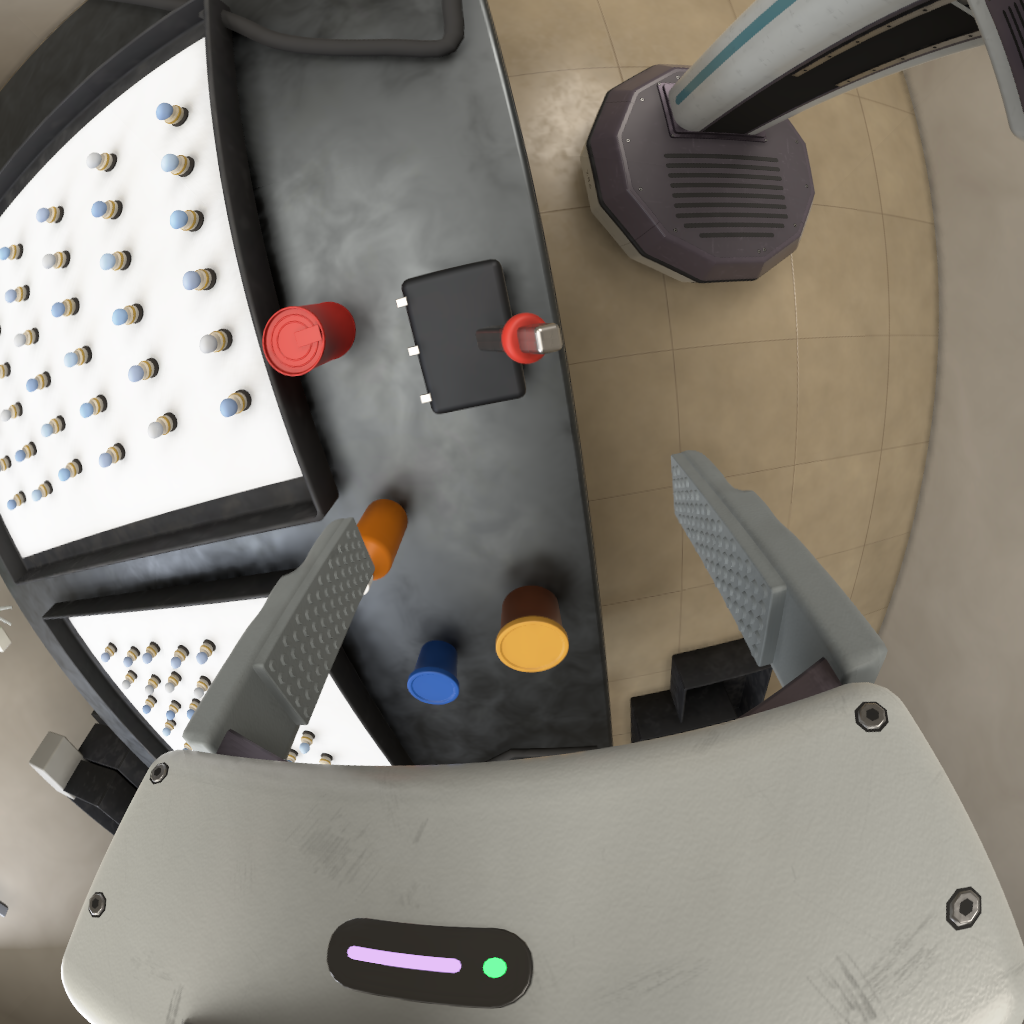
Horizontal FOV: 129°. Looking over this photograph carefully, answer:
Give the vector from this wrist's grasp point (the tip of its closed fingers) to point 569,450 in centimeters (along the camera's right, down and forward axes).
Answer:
(6.1, -6.6, 33.1)

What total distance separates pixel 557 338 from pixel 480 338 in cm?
8.5

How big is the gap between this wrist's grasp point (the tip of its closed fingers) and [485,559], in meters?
0.400

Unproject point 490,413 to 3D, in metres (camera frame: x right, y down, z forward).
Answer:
(-0.022, -0.101, 0.458)

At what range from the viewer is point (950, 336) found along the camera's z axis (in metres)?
0.945

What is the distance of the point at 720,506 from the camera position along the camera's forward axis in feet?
0.336

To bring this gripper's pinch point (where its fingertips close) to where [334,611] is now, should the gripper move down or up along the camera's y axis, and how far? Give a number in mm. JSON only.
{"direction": "down", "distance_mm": 28}

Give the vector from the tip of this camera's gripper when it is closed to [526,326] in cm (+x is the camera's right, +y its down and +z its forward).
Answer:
(0.9, -11.6, 12.1)

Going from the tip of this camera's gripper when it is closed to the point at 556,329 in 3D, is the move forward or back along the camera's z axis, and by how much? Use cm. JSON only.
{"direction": "forward", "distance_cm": 11.2}

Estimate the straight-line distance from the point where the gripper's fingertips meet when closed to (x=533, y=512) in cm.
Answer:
36.6

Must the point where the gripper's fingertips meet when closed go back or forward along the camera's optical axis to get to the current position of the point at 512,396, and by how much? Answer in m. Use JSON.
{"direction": "forward", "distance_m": 0.255}

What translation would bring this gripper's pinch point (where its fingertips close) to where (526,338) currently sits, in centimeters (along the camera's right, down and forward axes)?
(0.9, -10.8, 12.0)

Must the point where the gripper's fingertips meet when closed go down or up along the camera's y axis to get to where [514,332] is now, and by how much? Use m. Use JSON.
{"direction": "up", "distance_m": 0.115}

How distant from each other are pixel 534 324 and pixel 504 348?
0.083ft

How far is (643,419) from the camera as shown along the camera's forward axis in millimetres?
1192

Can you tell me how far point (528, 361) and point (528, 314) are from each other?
0.031 meters

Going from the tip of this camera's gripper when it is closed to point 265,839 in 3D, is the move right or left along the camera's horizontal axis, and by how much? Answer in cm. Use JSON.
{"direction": "left", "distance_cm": 2.8}

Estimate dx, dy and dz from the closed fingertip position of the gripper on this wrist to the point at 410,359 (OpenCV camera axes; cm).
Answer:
(-10.2, -15.4, 28.5)

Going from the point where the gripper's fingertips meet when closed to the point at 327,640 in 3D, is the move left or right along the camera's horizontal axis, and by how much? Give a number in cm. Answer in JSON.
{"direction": "left", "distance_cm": 5.1}

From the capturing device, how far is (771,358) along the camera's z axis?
1.097 m
